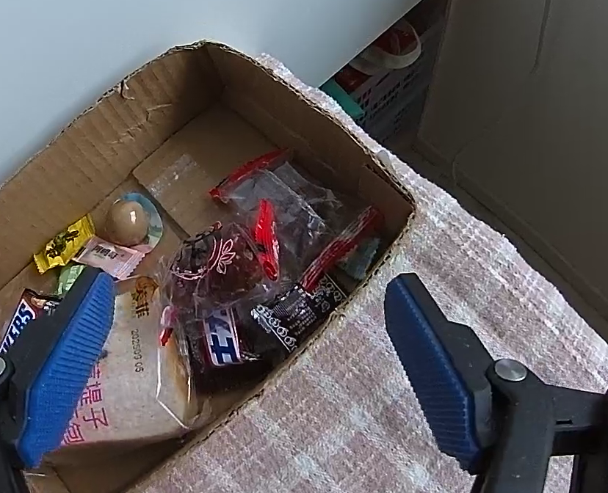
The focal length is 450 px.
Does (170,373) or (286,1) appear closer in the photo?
(170,373)

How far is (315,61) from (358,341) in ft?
0.926

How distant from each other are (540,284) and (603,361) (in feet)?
0.226

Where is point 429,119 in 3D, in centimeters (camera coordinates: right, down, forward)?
(26.4, -25.0, 88.1)

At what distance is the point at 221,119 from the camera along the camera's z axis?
0.937 ft

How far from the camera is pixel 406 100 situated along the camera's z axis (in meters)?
0.774

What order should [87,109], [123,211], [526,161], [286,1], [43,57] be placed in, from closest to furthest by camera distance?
[43,57], [87,109], [123,211], [286,1], [526,161]

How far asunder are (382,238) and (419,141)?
0.775 m

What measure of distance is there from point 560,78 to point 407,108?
319 millimetres

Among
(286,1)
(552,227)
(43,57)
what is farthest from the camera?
(552,227)

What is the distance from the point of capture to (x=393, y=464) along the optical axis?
0.223 m

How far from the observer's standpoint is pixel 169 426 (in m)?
0.195

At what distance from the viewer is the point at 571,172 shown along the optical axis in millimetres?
653

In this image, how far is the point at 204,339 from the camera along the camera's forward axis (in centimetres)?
22.5

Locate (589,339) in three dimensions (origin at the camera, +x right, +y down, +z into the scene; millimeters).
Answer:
(175, 65, 235)

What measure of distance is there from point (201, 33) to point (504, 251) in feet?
0.786

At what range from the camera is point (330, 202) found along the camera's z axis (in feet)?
0.775

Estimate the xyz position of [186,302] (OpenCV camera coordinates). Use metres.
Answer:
(-0.056, 0.028, 0.215)

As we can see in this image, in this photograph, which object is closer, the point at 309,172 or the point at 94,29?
the point at 94,29

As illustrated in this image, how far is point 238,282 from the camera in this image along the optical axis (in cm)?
20.2

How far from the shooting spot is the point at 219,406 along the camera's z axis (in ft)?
0.732

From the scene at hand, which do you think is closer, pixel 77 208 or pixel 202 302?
pixel 202 302

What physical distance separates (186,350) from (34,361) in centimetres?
15.2
